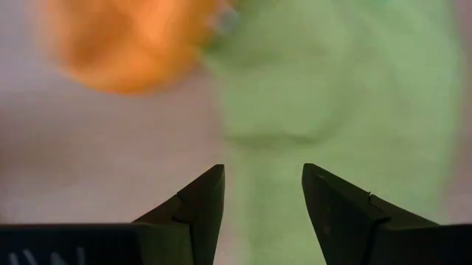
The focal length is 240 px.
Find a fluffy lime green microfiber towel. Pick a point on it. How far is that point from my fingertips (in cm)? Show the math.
Where the fingertips would meet: at (260, 176), depth ≈ 11.0 cm
Fluffy lime green microfiber towel: at (338, 70), depth ≈ 18.6 cm
Forward = object depth - fingertip depth = 18.6 - 11.0 = 7.6 cm
Right of the fingertips ≈ 6.8 cm
Down from the fingertips ≈ -7.0 cm
Straight-line distance = sqrt(forward^2 + right^2 + down^2) = sqrt(7.6^2 + 6.8^2 + (-7.0)^2) = 12.4 cm
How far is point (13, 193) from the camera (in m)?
0.230
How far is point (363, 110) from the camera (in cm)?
18.8
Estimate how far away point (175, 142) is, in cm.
20.7
